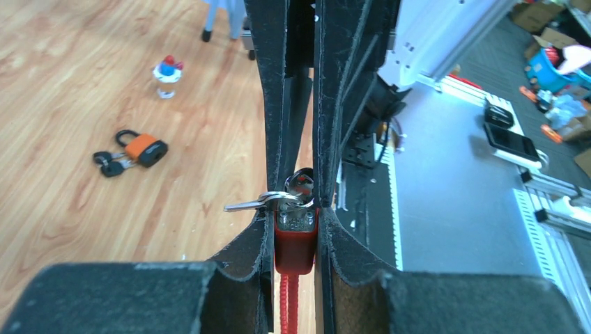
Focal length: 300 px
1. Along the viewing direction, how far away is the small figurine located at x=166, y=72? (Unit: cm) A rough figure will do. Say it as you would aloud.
Forty-eight centimetres
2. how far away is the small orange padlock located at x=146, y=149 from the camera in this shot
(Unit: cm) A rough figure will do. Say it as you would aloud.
Forty-four centimetres
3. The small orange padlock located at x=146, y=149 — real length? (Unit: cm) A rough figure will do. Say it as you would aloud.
Eight centimetres
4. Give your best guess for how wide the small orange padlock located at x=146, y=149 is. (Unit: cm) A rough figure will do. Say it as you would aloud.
Four centimetres
